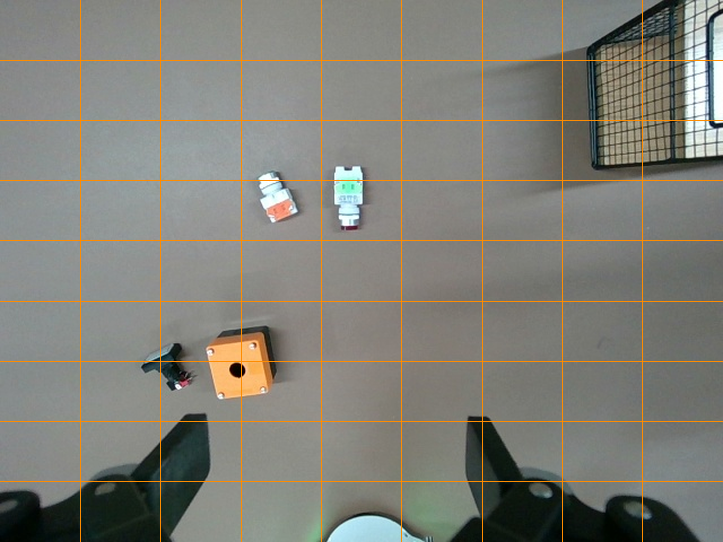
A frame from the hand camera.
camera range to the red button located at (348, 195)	57.0 centimetres
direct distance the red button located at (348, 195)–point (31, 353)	52.4 centimetres
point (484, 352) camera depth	64.6 centimetres
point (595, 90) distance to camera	56.4 centimetres
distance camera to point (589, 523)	9.9 centimetres
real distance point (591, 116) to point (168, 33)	55.9 centimetres
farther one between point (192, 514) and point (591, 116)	point (192, 514)
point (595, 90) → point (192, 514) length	86.1 centimetres
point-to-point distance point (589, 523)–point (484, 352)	56.4 centimetres
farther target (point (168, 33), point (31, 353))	point (31, 353)
